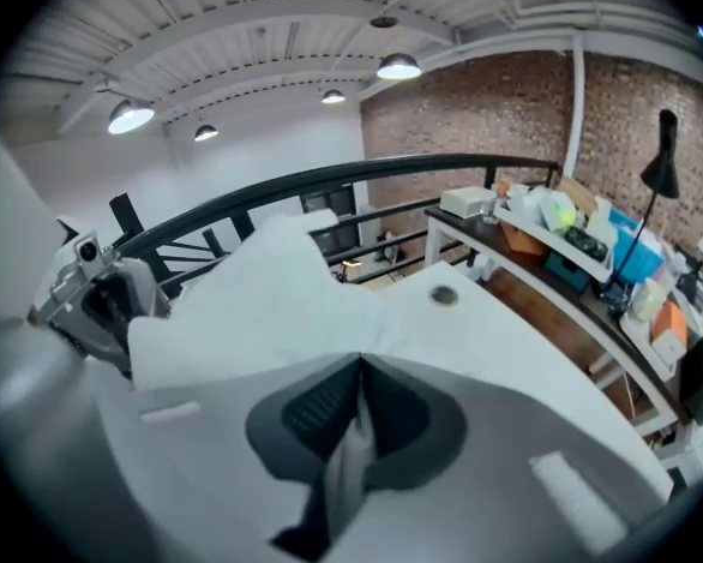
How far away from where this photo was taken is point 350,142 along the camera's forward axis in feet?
15.699

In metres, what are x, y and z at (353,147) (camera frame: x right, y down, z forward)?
(0.017, -4.302, 4.913)

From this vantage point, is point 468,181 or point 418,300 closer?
point 418,300

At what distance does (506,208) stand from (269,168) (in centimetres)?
574.5

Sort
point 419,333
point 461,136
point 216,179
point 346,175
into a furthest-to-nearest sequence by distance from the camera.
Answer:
point 216,179, point 461,136, point 346,175, point 419,333

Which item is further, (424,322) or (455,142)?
(455,142)

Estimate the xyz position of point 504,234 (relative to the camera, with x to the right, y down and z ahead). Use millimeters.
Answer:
(547, -159, 510)

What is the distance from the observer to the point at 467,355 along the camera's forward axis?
0.255m

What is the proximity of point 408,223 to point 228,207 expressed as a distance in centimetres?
447.9

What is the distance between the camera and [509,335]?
0.839 feet

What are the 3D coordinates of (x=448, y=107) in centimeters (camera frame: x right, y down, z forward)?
(158.5, -286.7, 197.4)

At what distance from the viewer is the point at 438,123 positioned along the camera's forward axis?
2313mm

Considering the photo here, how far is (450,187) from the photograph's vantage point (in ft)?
9.126

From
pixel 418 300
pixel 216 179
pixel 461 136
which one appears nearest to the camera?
pixel 418 300

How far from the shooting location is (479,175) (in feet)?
7.063

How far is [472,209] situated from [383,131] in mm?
4875

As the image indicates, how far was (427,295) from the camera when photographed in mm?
365

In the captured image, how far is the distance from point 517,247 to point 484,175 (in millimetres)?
2687

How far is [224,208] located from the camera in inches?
20.49

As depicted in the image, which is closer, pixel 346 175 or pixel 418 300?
pixel 418 300

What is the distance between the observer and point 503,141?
153.9cm

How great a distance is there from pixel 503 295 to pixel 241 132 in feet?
20.549

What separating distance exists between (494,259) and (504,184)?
1.345ft
